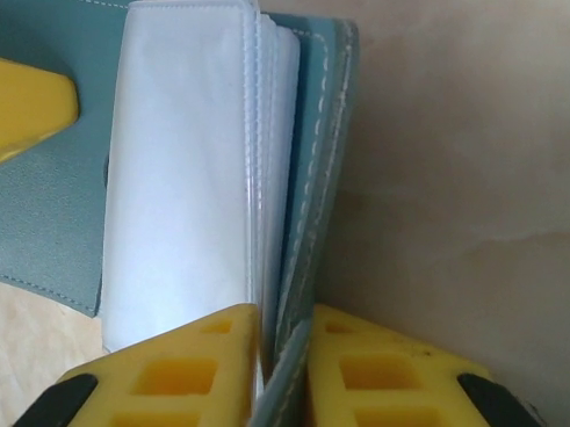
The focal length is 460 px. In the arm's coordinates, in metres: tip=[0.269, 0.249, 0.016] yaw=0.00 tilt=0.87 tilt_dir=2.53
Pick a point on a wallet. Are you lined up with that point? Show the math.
Wallet: pixel (195, 172)
Spot straight below the gripper: (299, 318)
Error right in the image ~ -0.018 m
Error up in the image ~ 0.032 m
Image right, in the arm's axes = (cos(yaw), sin(yaw)) = (cos(0.00), sin(0.00)) = (1.000, 0.000)
Image up, in the arm's axes = (-sin(yaw), cos(yaw)) = (0.000, 1.000)
Move = error right * image right + error up * image up = -0.018 * (1.000, 0.000) + 0.032 * (0.000, 1.000) = (-0.018, 0.032) m
Goal = tip + move = (0.269, 0.249) + (-0.018, 0.032) = (0.251, 0.281) m
Length of the move = sqrt((-0.018)**2 + 0.032**2) = 0.037 m
Lined up (within 0.02 m)? 0.037 >= 0.02, so no
